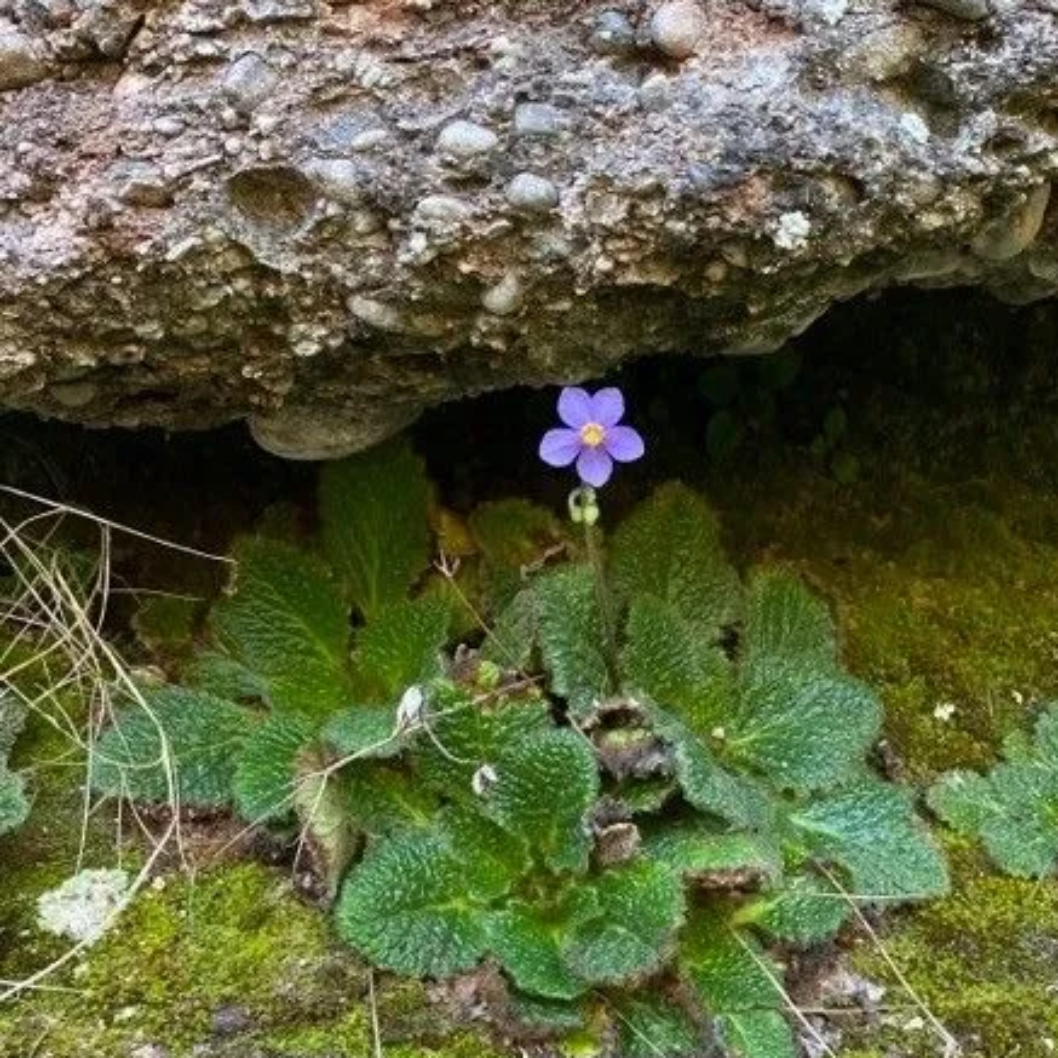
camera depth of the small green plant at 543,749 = 644 millimetres
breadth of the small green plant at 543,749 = 255 millimetres
